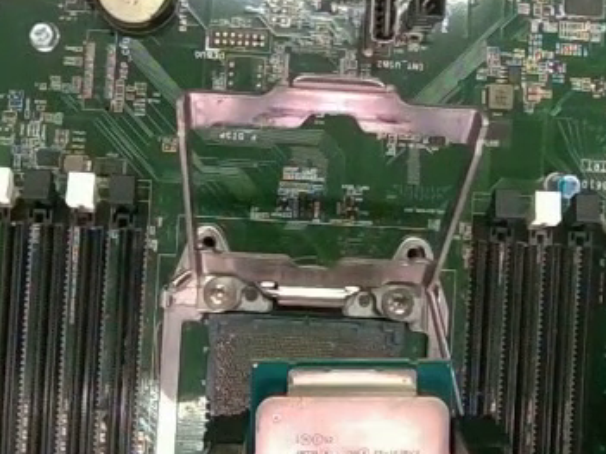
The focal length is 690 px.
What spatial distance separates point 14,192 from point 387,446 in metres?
0.107

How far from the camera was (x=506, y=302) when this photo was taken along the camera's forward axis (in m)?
0.187

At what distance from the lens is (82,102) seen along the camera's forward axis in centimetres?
18.3

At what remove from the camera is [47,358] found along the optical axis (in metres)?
0.183

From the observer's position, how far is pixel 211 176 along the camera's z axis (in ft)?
0.606

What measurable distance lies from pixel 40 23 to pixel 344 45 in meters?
0.082

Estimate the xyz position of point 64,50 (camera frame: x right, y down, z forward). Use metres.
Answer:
(-0.064, -0.048, 0.182)

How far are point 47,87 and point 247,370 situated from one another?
0.093m

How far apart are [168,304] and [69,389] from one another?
0.034 metres

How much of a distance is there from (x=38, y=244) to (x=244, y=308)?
5.6cm

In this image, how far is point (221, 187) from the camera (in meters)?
0.185

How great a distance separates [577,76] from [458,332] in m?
0.079

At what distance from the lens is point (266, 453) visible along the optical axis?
0.144 meters

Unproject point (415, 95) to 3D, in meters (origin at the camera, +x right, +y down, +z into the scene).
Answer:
(0.031, -0.036, 0.186)

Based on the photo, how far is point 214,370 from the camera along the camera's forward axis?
0.184 metres

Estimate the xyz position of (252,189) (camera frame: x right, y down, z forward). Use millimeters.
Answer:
(-14, -10, 185)

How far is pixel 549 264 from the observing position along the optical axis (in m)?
0.185

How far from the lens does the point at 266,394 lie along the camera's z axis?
0.148 metres
